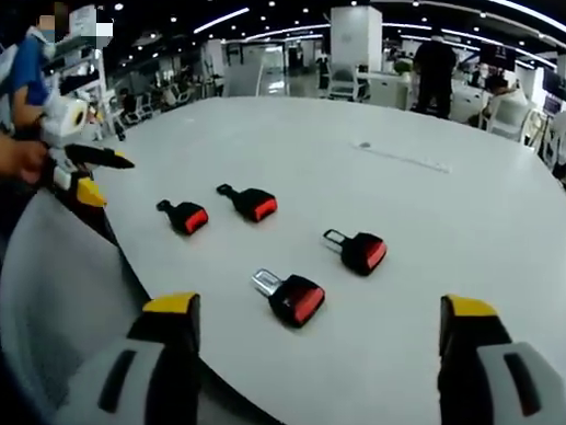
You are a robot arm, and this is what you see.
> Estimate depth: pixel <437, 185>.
42.8 cm
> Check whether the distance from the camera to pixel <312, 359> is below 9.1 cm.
no
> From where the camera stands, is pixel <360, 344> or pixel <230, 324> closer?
pixel <360, 344>
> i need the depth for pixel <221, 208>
43.0 cm
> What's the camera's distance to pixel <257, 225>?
38.2 cm
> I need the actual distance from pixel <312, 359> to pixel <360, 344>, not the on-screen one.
5.3 cm
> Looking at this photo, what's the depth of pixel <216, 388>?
18.6 cm
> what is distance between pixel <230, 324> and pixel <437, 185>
47.8 cm
